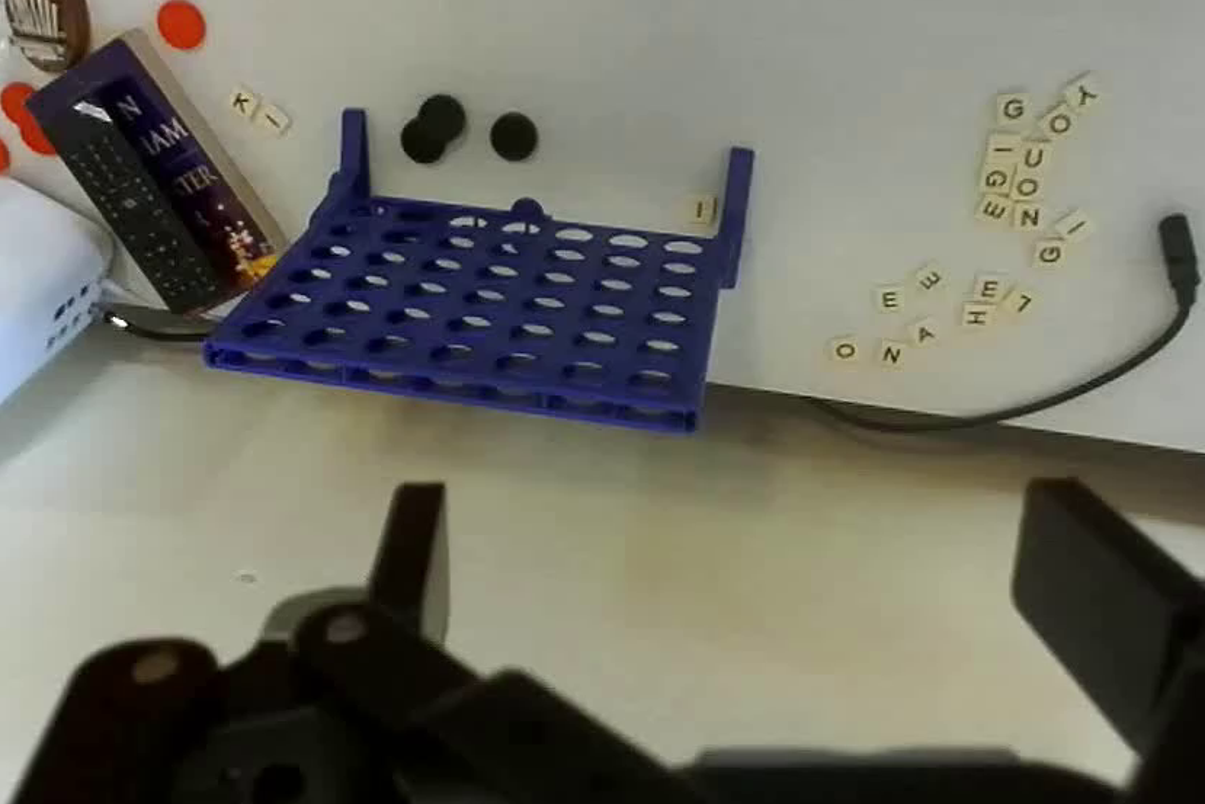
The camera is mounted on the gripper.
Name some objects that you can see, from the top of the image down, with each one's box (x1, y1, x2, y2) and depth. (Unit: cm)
1. purple book: [28, 29, 288, 300], 73.3 cm
2. black round disc: [416, 93, 467, 144], 71.9 cm
3. black remote control: [38, 102, 228, 314], 74.7 cm
4. blue plastic game grid: [205, 109, 753, 433], 60.8 cm
5. black round disc: [490, 112, 538, 161], 72.4 cm
6. black round disc: [400, 118, 446, 164], 73.1 cm
7. black cable: [807, 214, 1201, 433], 66.8 cm

